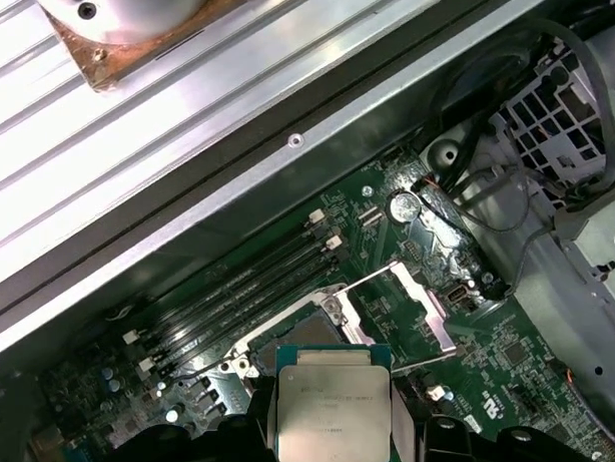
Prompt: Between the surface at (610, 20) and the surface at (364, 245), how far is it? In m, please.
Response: 0.176

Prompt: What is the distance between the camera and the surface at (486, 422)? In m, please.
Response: 0.259

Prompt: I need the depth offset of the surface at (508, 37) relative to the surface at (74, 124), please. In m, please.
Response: -0.139

